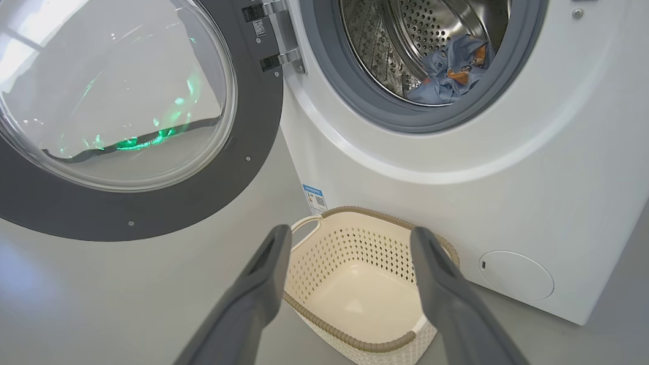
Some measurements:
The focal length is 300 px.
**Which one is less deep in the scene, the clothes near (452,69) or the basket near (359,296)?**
The clothes

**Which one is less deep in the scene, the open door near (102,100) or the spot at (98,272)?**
The open door near (102,100)

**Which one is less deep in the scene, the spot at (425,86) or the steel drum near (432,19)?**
The spot at (425,86)

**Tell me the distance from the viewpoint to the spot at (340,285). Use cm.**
60.9 cm

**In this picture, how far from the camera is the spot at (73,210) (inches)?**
15.8 in

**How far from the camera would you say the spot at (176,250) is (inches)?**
32.8 in

